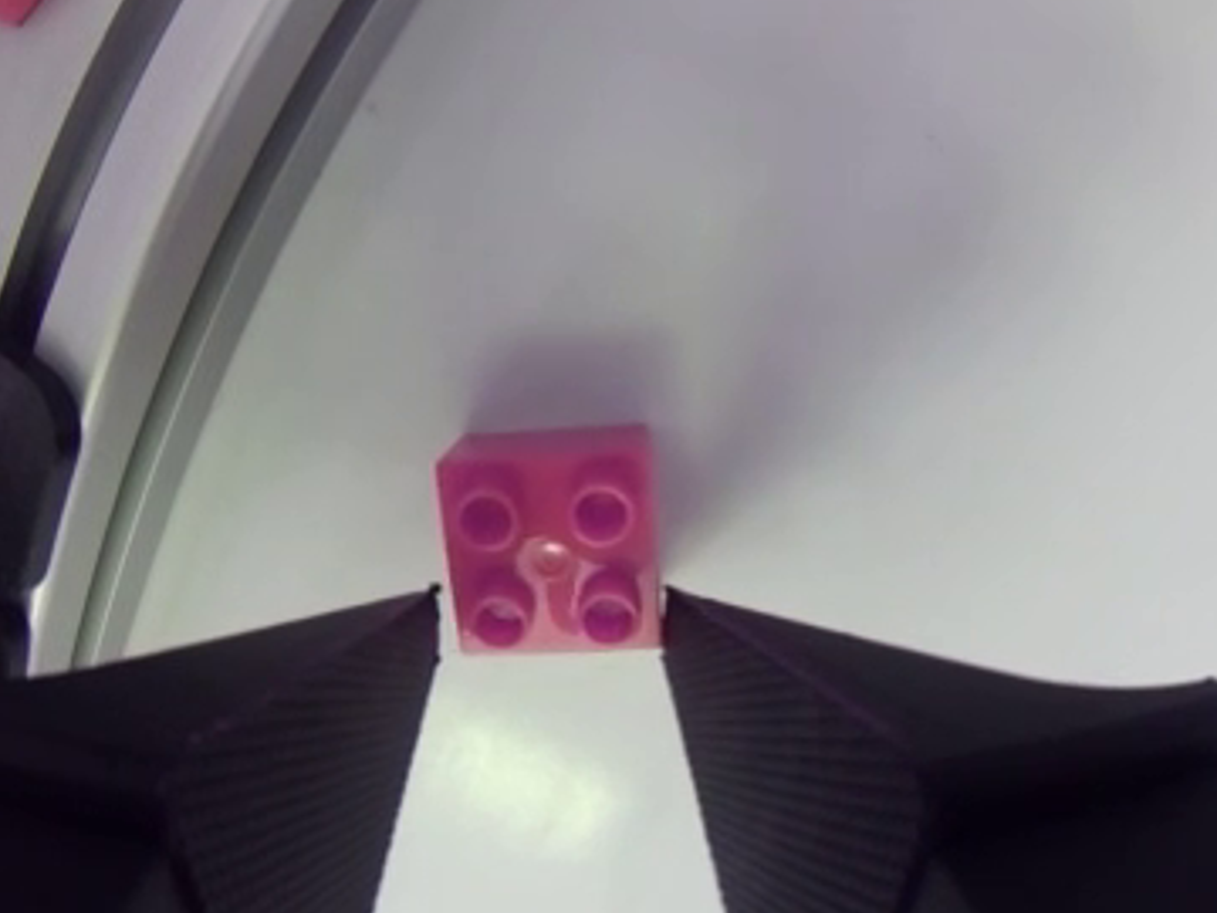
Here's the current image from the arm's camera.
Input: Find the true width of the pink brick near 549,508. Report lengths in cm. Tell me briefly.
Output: Best guess: 3.5 cm.
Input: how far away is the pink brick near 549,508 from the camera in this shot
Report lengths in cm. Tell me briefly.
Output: About 13.0 cm.
